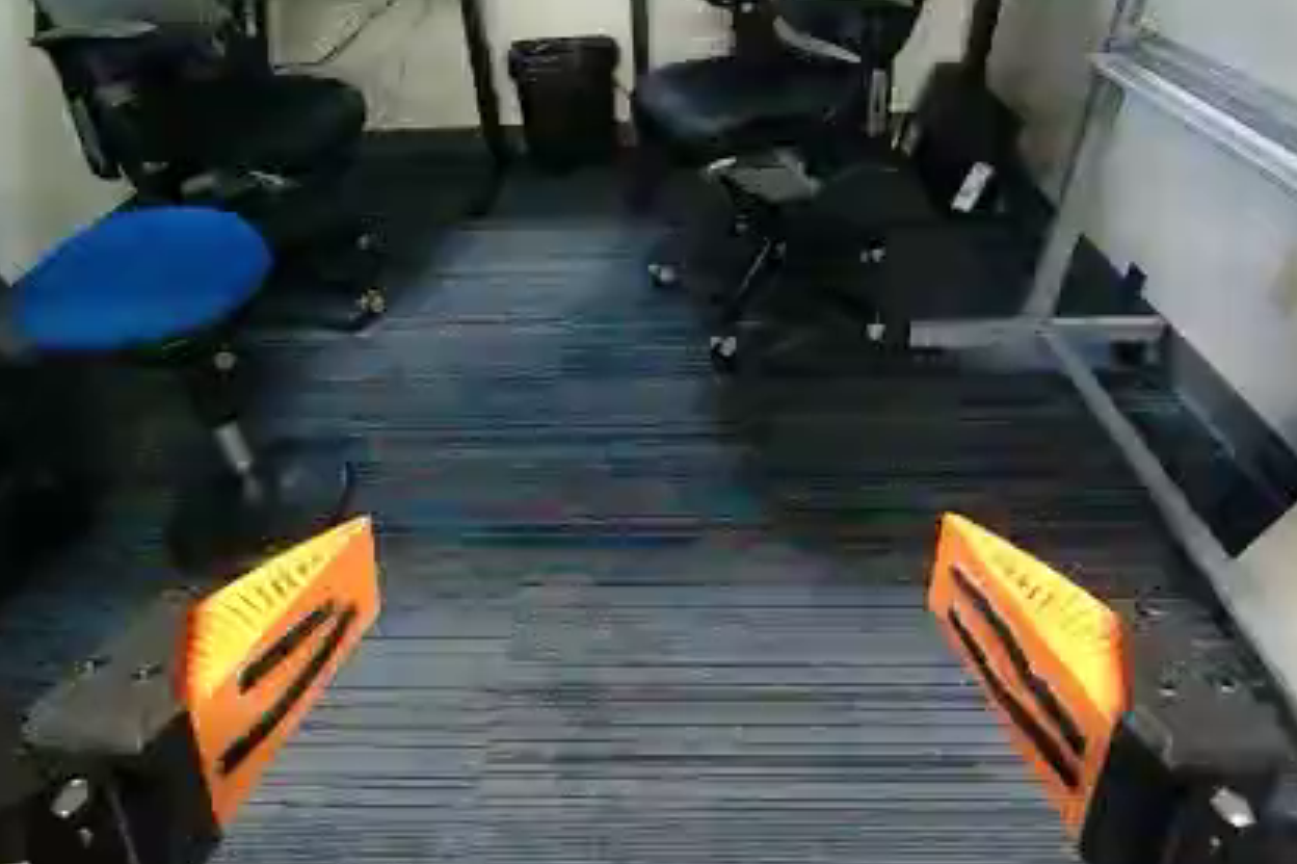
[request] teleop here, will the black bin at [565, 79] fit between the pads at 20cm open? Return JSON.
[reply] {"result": false}
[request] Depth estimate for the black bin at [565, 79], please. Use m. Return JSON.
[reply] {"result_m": 2.465}
